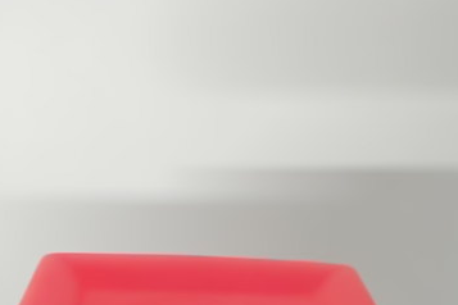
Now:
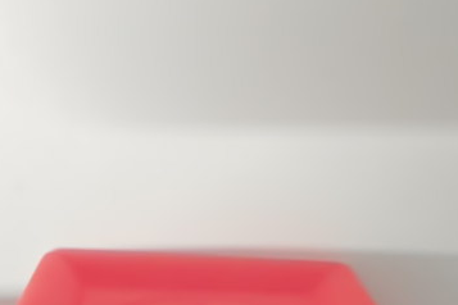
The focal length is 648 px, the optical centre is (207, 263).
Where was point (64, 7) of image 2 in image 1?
[126, 43]
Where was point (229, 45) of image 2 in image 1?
[214, 64]
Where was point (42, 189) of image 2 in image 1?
[111, 143]
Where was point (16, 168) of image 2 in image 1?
[96, 132]
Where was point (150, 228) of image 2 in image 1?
[171, 166]
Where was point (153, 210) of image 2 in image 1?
[172, 156]
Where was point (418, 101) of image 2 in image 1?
[318, 95]
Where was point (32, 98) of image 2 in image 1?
[107, 92]
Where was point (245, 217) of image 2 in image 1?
[224, 160]
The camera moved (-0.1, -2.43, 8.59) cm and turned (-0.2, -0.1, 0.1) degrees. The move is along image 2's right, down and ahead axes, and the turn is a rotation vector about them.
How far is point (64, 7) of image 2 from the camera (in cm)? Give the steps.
Match in image 1: (126, 43)
Lens distortion: small
With the camera's turn undone = (126, 43) rotated by (0.2, 0.1, -0.1) degrees = (127, 41)
Disparity in x = 127 − 64 = 63 px
Pixels from centre = 127 − 207 = -80 px
Depth = (focal length × move right − pixels from centre × move ahead) / disparity = (648 × (-0.1) − (-80) × 8.59) / 63 = (-64.8 − (-687.2)) / 63 = 622.4 / 63 = 9.9 cm
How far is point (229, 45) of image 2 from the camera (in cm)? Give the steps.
Match in image 1: (214, 64)
Lens distortion: small
With the camera's turn undone = (214, 64) rotated by (0.2, 0.1, -0.1) degrees = (215, 62)
Disparity in y = 62 − 45 = 17 px
Pixels from centre = 62 − 263 = -201 px
Depth = (focal length × move down − pixels from centre × move ahead) / disparity = (648 × (-2.43) − (-201) × 8.59) / 17 = (-1574.64 − (-1726.59)) / 17 = 151.95 / 17 = 8.9 cm
